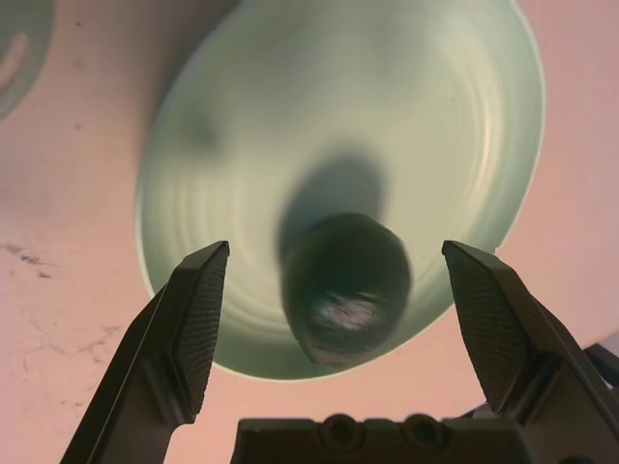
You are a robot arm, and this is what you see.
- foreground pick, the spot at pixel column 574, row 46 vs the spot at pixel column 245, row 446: the spot at pixel column 245, row 446
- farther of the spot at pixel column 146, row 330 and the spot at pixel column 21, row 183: the spot at pixel column 21, row 183
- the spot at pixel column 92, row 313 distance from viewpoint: 16.9 cm
